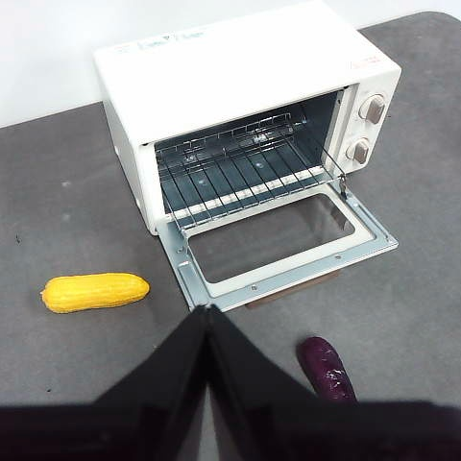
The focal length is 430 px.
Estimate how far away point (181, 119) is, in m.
0.502
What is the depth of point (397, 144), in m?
0.767
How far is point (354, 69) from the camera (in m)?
0.548
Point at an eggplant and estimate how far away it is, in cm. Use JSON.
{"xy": [319, 360], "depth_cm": 50.0}
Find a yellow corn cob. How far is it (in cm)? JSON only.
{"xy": [71, 293], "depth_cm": 55.9}
